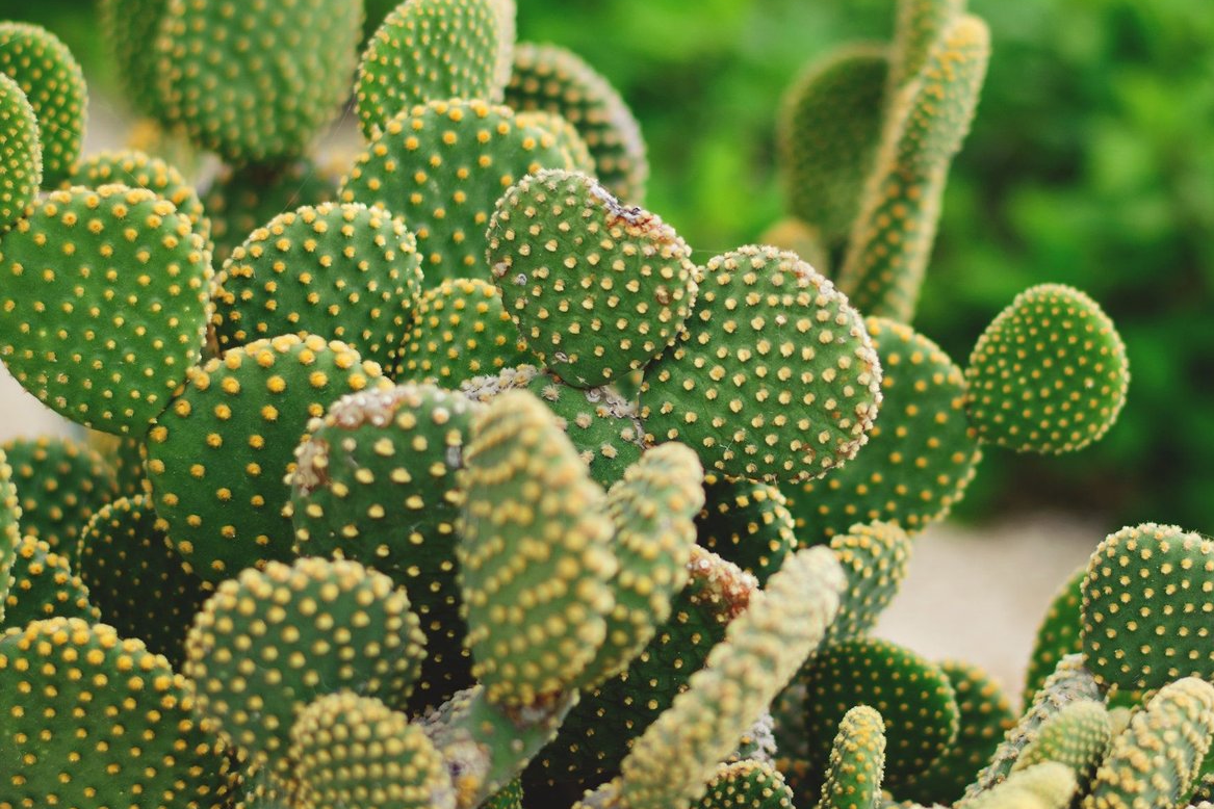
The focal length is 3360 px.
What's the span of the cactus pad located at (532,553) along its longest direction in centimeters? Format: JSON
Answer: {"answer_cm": 7.3}
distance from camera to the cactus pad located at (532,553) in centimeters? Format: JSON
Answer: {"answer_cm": 78.9}
